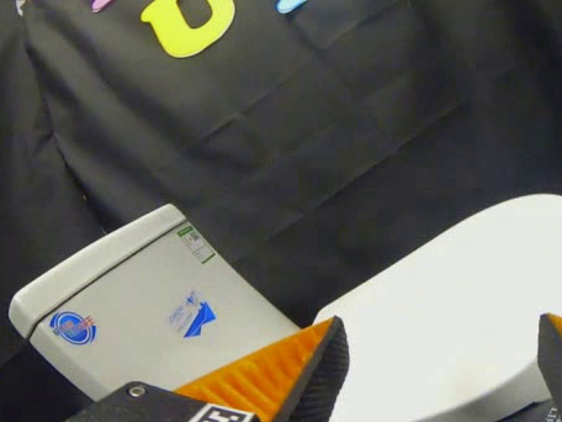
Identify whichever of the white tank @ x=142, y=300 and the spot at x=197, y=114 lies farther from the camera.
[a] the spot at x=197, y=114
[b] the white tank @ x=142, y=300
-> a
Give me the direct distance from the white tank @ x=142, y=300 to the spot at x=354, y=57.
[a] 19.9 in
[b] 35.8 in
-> b
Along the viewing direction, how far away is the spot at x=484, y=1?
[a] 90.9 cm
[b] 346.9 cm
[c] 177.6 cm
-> a
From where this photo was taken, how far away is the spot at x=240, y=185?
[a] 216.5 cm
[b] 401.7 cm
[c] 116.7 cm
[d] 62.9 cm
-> c
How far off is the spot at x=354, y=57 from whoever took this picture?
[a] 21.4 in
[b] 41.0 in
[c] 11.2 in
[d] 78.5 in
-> b
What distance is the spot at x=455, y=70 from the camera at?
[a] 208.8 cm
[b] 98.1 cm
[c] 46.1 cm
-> b
